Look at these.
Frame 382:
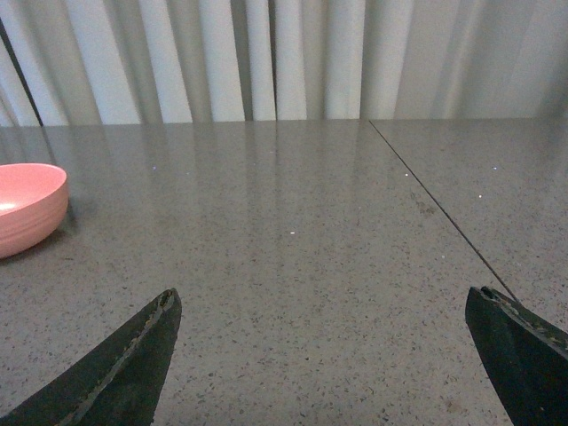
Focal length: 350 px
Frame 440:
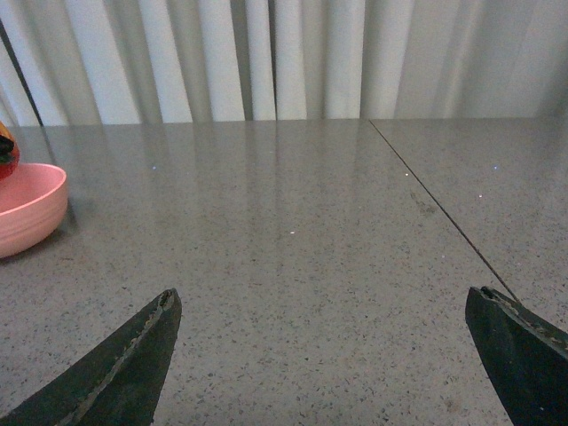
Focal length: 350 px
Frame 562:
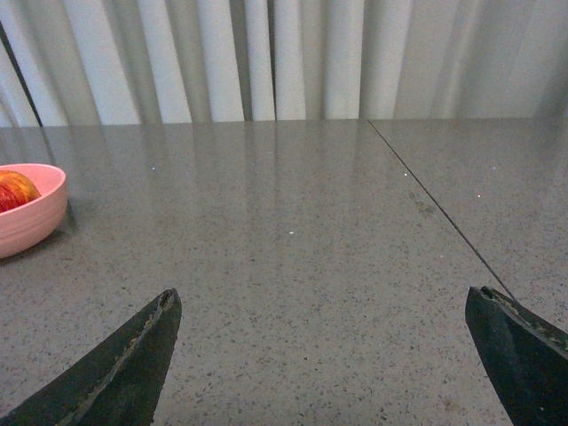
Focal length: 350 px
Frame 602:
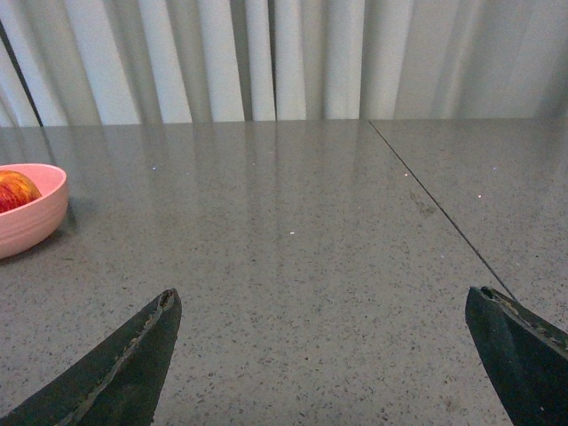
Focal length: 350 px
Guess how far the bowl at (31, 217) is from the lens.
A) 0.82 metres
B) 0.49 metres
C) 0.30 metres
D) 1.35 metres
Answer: C
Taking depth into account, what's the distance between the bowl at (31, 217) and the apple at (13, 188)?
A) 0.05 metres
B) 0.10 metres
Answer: A
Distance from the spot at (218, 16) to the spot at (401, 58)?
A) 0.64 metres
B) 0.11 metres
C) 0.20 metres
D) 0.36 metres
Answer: D
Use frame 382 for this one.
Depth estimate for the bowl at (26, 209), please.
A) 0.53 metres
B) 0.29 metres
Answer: B
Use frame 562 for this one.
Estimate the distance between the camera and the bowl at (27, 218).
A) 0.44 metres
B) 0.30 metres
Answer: B
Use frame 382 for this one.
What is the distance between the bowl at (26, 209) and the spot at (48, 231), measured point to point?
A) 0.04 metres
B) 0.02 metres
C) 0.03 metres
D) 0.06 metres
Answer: A
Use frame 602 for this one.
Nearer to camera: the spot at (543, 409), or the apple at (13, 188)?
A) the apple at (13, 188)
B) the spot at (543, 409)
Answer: B
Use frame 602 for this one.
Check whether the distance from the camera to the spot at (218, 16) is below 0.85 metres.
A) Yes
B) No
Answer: A
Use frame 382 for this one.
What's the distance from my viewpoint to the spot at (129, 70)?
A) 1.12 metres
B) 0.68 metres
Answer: B
